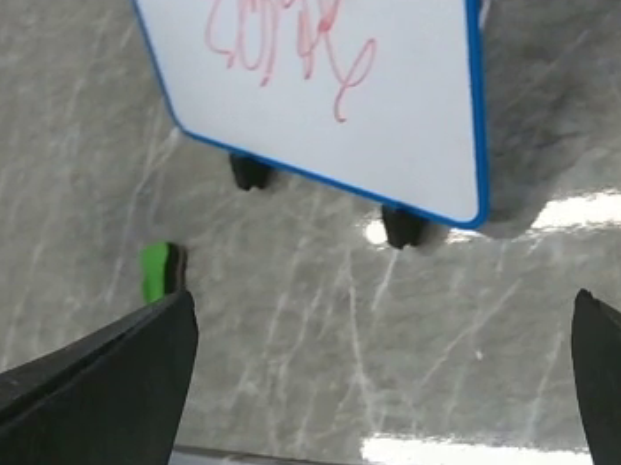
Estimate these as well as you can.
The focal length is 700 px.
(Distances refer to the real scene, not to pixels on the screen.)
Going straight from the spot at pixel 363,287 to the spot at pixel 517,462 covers 6.0in.
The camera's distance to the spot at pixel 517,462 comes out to 15.6in.
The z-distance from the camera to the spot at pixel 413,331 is 17.7in.
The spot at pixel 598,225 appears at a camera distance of 14.9in.
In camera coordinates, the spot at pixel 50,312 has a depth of 28.3in.
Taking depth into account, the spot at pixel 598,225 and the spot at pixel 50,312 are 21.4in apart.
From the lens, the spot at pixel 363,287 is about 18.9in away.
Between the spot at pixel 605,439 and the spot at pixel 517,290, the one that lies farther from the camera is the spot at pixel 517,290.
